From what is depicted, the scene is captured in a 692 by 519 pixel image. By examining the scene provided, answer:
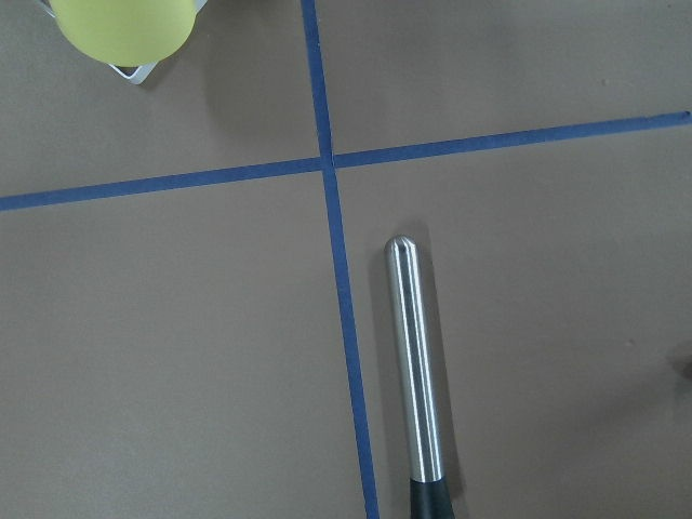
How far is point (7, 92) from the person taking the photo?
0.359m

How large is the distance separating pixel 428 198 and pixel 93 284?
0.827ft

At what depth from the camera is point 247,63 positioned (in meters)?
0.360

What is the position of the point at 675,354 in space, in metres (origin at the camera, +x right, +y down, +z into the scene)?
(0.244, 0.068, 0.372)

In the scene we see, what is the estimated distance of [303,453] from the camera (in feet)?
1.225

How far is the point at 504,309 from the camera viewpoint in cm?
37.0

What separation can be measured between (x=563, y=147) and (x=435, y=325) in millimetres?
160

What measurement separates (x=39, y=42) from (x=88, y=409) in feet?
0.878

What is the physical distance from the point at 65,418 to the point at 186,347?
10.5cm

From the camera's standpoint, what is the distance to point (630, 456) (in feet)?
1.232

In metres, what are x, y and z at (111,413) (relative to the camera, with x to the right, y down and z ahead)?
(-0.173, 0.112, 0.371)

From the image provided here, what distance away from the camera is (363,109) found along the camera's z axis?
0.363 metres

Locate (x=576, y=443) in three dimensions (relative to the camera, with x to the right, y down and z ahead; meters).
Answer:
(0.172, 0.135, 0.375)

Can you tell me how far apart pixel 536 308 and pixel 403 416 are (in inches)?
4.95

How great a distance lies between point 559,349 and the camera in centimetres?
37.2

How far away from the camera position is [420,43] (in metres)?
0.361

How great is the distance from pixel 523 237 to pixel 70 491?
1.262 feet

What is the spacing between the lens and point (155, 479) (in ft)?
1.224
